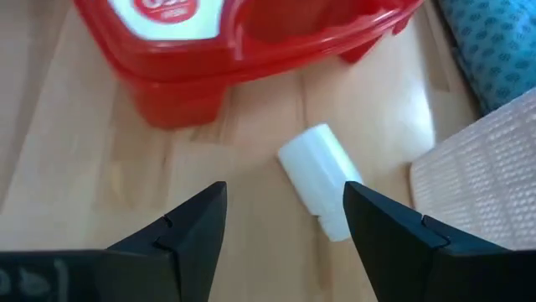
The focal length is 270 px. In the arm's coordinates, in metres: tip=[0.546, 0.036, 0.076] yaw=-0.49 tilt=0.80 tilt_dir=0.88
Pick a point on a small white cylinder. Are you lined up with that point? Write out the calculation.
Small white cylinder: at (315, 160)
Where the gripper would land if lowered vertically: (259, 226)
Offset right in the picture ≈ 0.030 m
Offset up in the picture ≈ 0.039 m
Picture right, in the arm's axes = (cos(yaw), sin(yaw)) = (cos(-0.49), sin(-0.49)) = (0.882, -0.471)
Picture up, in the arm's axes = (-sin(yaw), cos(yaw)) = (0.471, 0.882)
Move = offset right × picture right + offset up × picture up = 0.030 × (0.882, -0.471) + 0.039 × (0.471, 0.882) = (0.045, 0.020) m
New position = tip + move = (0.546, 0.036) + (0.045, 0.020) = (0.591, 0.056) m
Length of the move = √(0.045² + 0.020²) = 0.049 m
Lined up (within 0.02 m)? 0.049 ≥ 0.02, so no
